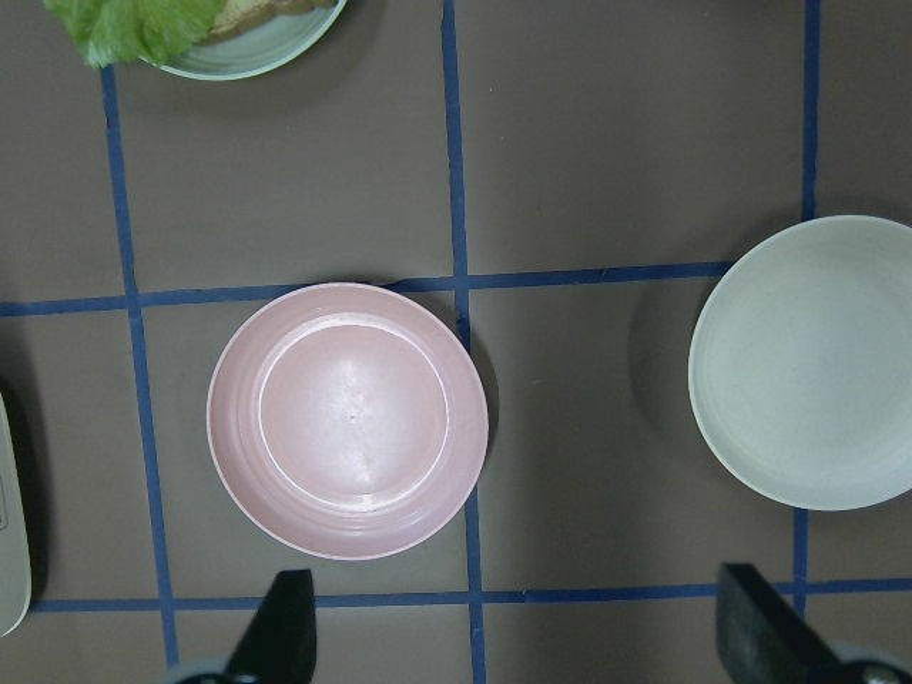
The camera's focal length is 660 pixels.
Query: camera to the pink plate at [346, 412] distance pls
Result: I'd say 0.493 m.
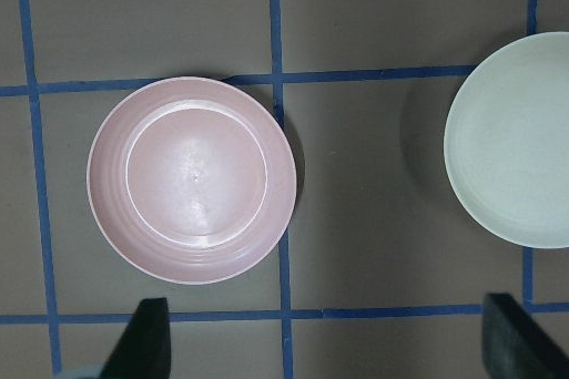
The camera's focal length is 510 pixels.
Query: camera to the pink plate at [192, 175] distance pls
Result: I'd say 0.513 m.
